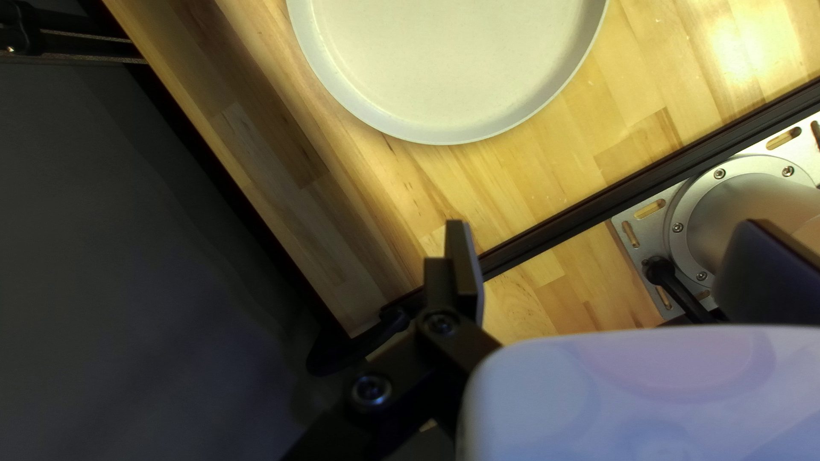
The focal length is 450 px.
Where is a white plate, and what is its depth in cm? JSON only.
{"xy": [449, 63], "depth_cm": 38.1}
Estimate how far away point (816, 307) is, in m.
0.112
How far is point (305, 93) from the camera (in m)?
0.400
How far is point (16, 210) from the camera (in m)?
0.346
